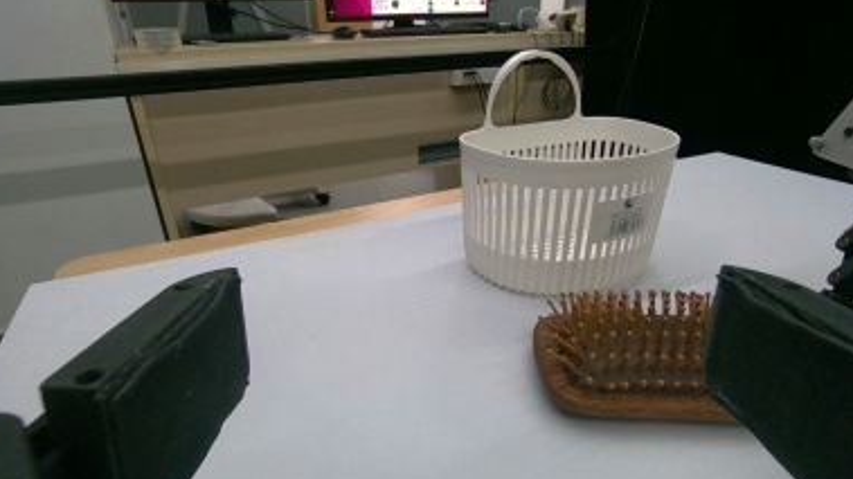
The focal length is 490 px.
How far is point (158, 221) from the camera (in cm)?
134.5
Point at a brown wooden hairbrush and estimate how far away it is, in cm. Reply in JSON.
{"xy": [617, 340], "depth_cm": 25.0}
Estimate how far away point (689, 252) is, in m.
0.41
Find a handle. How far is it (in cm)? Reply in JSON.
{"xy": [527, 55], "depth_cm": 36.7}
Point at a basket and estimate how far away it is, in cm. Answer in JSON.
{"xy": [566, 181], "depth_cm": 29.8}
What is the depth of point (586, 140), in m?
0.41
